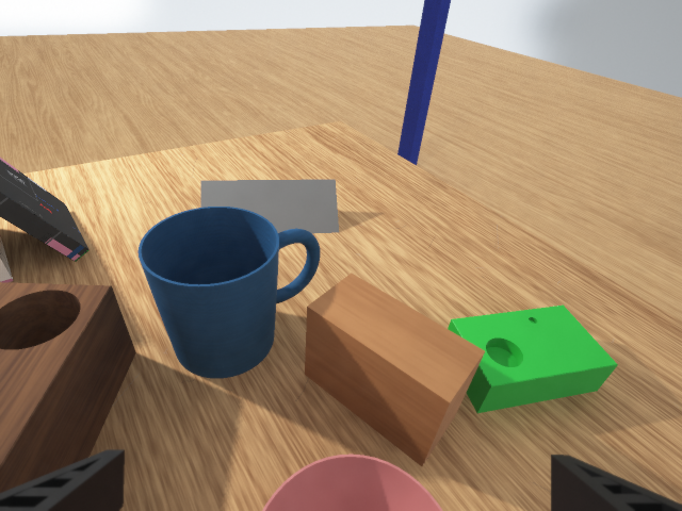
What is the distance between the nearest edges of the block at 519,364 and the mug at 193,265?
Approx. 4.0 inches.
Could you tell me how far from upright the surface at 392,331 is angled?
Approx. 90 deg.
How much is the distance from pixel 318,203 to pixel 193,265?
Approx. 6.3 inches.
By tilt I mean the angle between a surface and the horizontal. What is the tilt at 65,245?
Approx. 90 deg.
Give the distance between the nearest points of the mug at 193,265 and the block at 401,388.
Approx. 1.0 inches.
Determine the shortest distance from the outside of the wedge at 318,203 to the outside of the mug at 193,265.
Approx. 3.6 inches.
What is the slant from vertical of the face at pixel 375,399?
Approx. 0 deg.
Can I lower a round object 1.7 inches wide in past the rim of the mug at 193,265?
Yes.
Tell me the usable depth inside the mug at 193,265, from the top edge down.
Approx. 3.2 inches.
